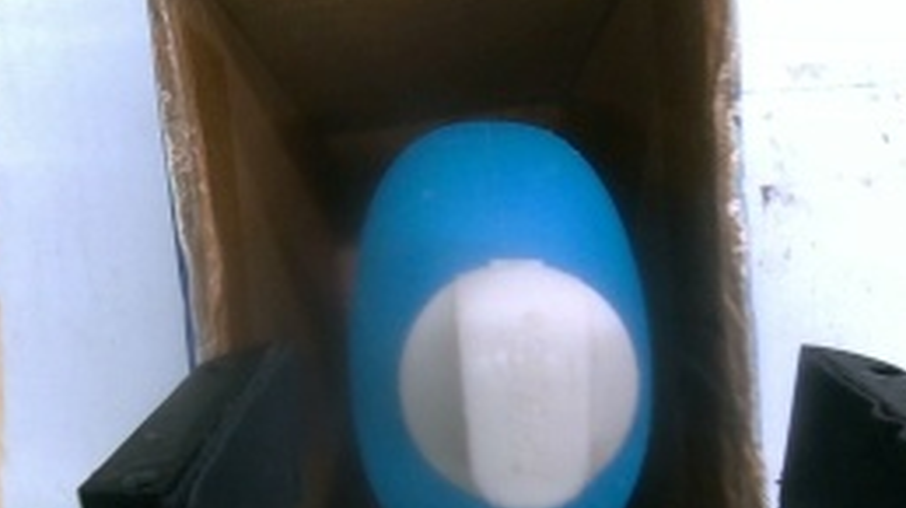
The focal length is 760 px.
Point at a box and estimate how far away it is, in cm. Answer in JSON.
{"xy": [348, 33], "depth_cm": 18.2}
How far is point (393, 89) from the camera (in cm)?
22.8
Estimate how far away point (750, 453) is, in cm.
13.2
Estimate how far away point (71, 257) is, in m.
0.299
